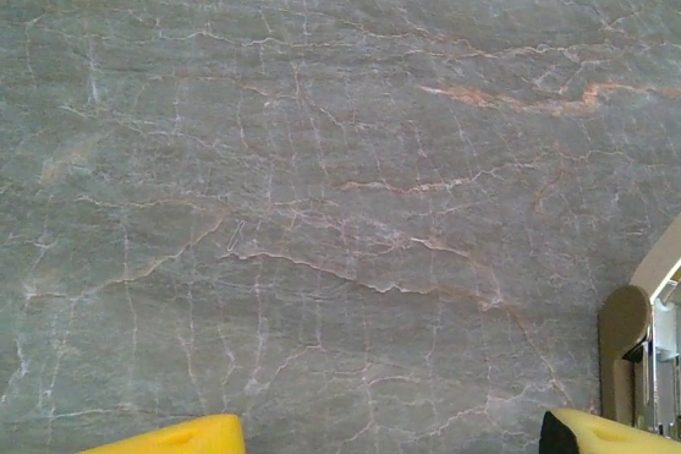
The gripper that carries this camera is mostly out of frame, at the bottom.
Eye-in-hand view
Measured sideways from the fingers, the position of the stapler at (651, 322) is 4 in to the right.
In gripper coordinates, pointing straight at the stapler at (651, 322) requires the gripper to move down.
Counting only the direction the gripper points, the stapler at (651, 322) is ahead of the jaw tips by 3 in.
